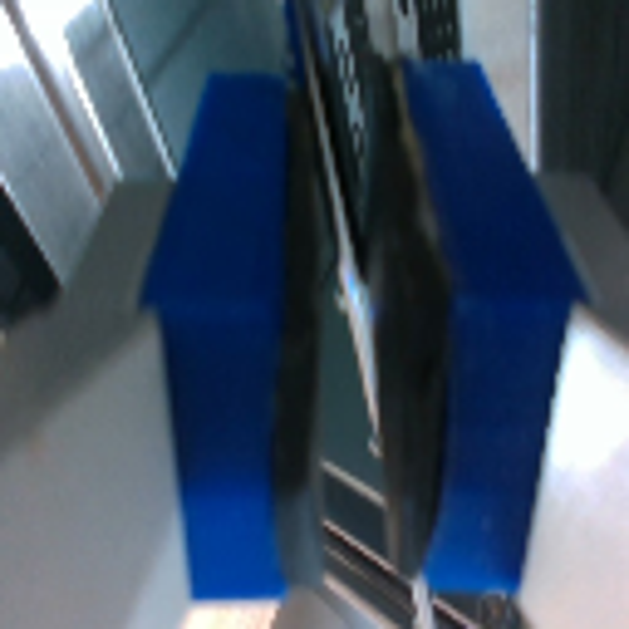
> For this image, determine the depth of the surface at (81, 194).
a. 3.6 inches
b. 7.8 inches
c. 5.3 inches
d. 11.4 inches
c.
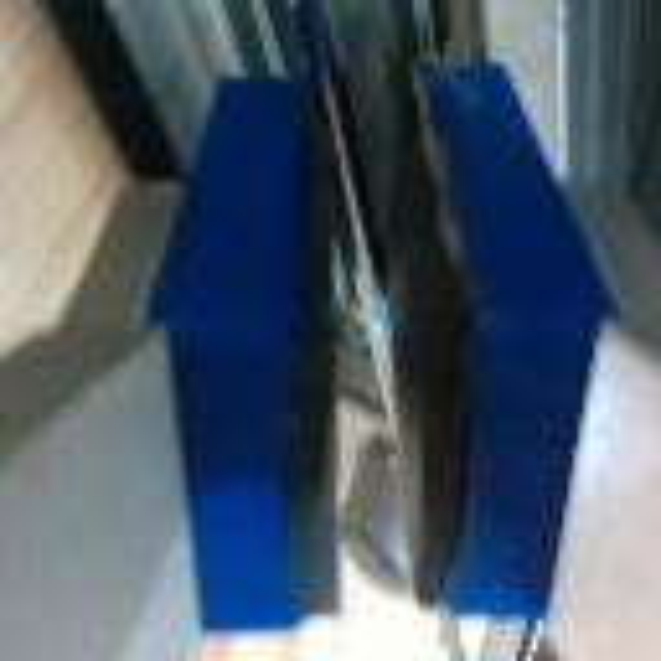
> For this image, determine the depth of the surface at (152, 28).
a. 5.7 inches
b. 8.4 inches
a.
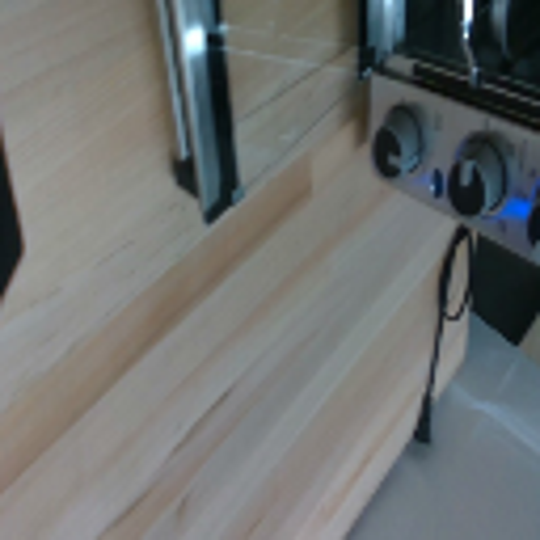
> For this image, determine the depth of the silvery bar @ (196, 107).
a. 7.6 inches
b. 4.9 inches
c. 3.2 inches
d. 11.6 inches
d.
